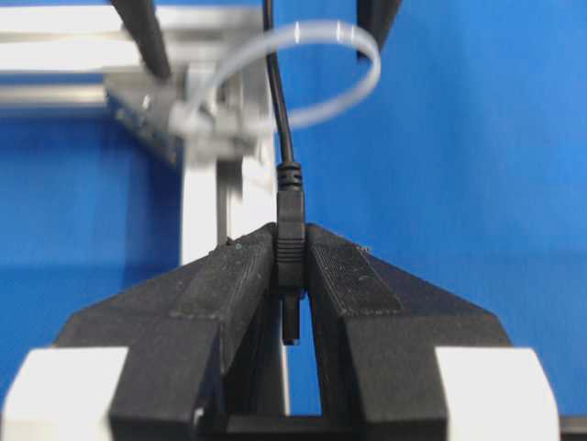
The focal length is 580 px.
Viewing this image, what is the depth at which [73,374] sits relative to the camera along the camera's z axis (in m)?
0.07

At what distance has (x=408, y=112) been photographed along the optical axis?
9.21 inches

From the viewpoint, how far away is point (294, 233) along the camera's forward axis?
146 millimetres

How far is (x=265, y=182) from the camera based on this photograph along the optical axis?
0.610 feet

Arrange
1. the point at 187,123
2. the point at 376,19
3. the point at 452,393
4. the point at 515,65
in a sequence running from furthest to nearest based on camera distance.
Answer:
the point at 515,65 → the point at 187,123 → the point at 376,19 → the point at 452,393

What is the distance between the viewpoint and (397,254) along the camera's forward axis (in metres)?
0.20

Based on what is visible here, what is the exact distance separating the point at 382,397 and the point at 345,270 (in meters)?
0.04

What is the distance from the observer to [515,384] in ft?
0.21

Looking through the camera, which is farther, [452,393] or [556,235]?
[556,235]

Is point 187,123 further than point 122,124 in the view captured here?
No

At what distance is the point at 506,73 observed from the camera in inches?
9.74

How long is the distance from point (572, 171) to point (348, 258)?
152 mm

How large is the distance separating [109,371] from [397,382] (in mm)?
33

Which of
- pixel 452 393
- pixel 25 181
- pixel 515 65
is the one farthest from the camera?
pixel 515 65

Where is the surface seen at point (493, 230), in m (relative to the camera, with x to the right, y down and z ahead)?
(0.076, 0.005, 0.211)

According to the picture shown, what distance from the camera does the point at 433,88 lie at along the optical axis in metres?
0.24

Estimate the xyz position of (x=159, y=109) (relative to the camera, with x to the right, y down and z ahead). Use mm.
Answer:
(-42, -36, 199)

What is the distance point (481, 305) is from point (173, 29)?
0.14 metres

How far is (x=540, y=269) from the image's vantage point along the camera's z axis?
0.671 feet

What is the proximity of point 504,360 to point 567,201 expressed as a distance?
0.17 metres

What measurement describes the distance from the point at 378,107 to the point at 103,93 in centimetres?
10.6

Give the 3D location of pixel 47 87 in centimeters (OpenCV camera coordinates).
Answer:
(-8.5, -4.7, 21.0)

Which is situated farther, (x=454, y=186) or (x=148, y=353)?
(x=454, y=186)
